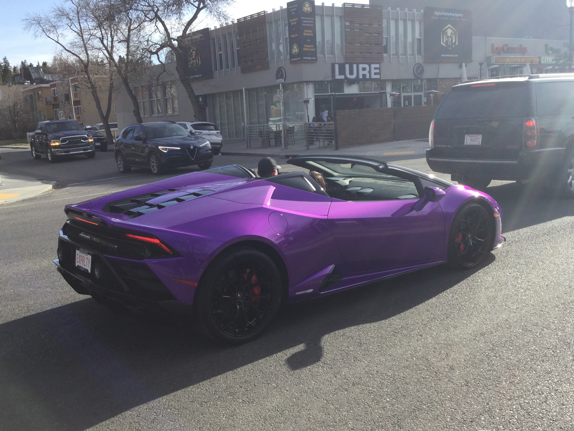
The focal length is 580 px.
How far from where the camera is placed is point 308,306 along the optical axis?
199 inches

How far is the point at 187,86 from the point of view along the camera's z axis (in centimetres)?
4060

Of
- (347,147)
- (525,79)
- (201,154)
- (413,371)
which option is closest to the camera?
(413,371)

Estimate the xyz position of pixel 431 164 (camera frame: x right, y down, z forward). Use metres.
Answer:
(2.45, -0.86, 9.85)

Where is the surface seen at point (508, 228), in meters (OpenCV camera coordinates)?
(2.86, 0.16, 7.51)

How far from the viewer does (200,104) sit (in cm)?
4735

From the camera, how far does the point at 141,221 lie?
406 cm

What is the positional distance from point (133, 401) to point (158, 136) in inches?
651

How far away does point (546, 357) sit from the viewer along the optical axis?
3.80 meters

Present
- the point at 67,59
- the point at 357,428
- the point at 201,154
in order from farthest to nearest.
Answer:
the point at 67,59 → the point at 201,154 → the point at 357,428

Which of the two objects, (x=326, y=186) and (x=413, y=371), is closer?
(x=413, y=371)

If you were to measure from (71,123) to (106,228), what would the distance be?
27.0m

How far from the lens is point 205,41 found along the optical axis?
45.4 metres

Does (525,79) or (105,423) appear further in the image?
(525,79)

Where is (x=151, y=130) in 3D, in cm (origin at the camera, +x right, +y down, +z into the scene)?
(-447, -281, 1934)

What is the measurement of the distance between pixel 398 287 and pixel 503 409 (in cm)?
228

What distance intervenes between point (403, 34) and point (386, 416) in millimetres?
41372

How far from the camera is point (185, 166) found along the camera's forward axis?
20070 millimetres

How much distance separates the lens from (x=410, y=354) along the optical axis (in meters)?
3.95

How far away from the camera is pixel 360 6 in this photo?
38196 mm

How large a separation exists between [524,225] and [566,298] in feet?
9.46

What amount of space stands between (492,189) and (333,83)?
93.1 feet
